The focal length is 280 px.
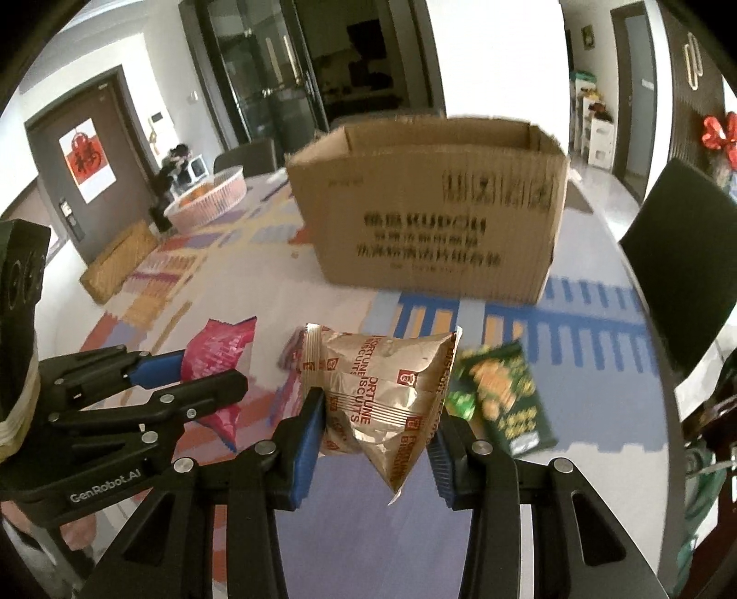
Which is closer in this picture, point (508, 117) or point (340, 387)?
point (340, 387)

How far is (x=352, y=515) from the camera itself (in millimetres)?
160

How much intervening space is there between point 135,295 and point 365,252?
1.780 ft

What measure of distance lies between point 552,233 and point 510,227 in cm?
3.6

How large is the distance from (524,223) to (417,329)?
0.133 m

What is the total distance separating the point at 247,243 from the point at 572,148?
418.9 cm

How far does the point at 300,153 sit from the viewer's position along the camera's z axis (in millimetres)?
230

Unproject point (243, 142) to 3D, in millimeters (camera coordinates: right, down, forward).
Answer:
(-939, -1268, 1621)

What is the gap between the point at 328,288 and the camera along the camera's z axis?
1.053ft

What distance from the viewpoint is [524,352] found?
8.57 inches

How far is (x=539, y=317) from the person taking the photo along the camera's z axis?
0.777 feet

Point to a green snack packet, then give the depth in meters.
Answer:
(507, 396), 0.178 meters

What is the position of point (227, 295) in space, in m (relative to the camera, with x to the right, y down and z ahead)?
(-0.203, -0.030, 0.359)

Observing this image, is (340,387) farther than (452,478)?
Yes

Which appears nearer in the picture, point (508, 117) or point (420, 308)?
point (420, 308)

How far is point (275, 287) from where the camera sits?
34.5 cm

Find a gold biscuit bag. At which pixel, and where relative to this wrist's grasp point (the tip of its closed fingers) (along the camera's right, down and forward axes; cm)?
(383, 387), offset (0.2, -1.2, -3.4)

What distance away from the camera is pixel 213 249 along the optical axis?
1.575 feet

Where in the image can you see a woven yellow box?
(120, 258)

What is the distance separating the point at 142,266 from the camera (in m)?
0.556
